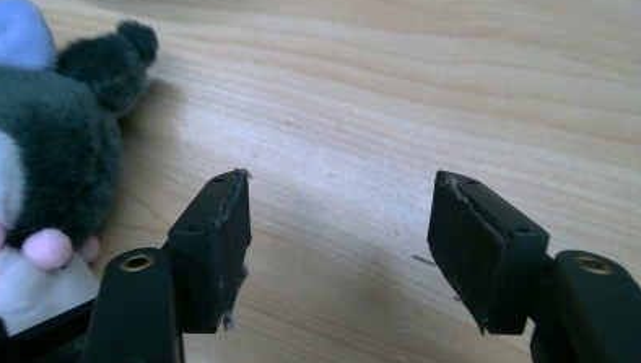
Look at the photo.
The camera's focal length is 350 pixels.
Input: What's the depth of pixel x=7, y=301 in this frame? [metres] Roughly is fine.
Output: 0.07m
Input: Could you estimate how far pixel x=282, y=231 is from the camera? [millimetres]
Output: 126mm
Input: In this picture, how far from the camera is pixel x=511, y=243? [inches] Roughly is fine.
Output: 3in
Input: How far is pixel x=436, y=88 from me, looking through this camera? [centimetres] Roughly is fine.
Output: 15cm
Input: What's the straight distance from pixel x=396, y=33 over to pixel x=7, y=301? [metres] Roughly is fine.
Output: 0.17m
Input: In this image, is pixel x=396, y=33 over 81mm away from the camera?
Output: Yes
